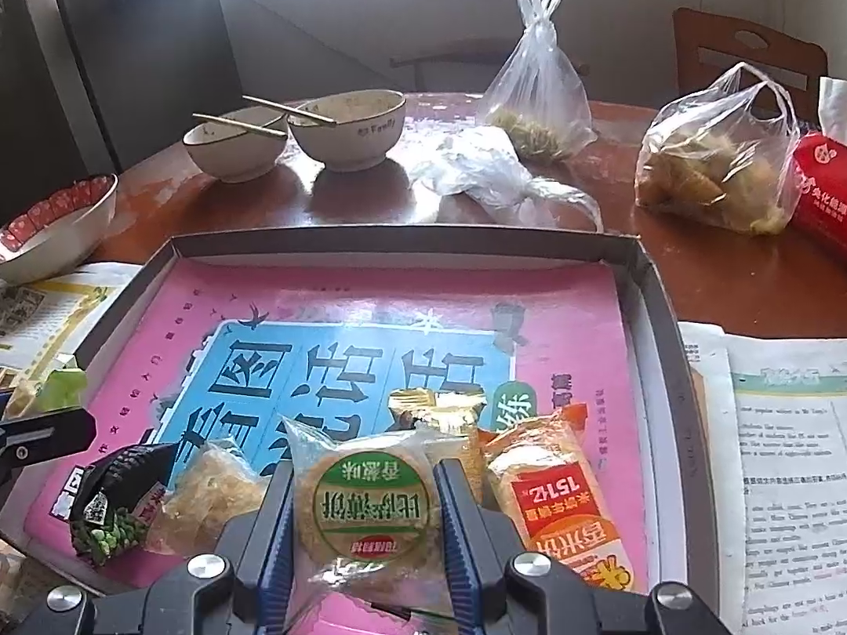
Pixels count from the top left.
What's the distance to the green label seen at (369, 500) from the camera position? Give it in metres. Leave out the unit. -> 0.102
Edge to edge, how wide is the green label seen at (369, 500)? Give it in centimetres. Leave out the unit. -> 2.5
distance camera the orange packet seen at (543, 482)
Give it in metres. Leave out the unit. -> 0.153
